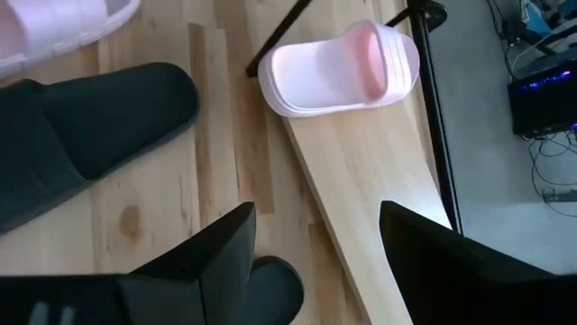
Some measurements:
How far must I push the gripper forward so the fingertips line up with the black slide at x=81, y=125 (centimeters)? Roughly 14.2 centimeters.
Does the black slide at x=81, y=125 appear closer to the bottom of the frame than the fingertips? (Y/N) N.
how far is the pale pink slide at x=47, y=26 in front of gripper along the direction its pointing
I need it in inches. It's 6.3 inches.
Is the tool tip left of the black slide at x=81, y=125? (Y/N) N
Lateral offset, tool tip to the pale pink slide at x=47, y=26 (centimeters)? It comes to 20.9 centimeters to the left.
